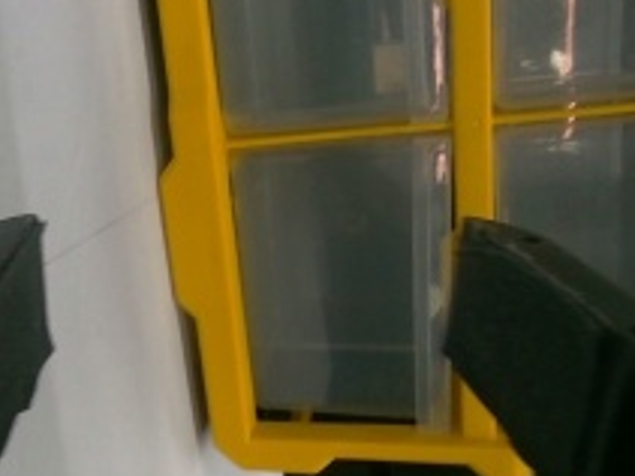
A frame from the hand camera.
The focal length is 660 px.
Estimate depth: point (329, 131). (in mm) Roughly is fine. 245 mm.
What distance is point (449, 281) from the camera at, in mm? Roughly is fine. 251 mm.
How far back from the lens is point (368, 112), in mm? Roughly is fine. 243 mm.
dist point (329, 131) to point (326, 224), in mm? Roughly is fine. 36 mm.
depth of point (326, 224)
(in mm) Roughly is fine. 256 mm.
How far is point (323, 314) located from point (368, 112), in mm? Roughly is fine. 81 mm.
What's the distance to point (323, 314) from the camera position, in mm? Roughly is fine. 267 mm.
